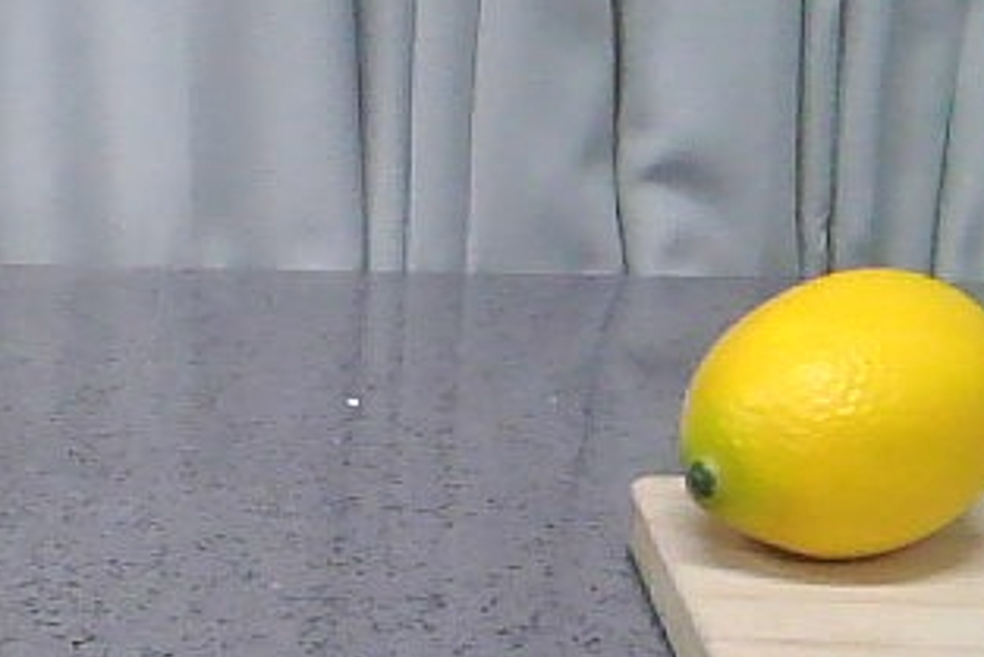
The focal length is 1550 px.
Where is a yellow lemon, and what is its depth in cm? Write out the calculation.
Position in the image: (853, 413)
Edges: (855, 271), (855, 554)
Size in pixels = 554 - 271 = 283 px
Actual size ≈ 6.7 cm
Depth = focal length * actual size / size in pixels = 1550 * 6.7 / 283 = 36.7 cm
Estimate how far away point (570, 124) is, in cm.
71.3
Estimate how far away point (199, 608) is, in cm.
38.8
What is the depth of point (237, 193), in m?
0.726
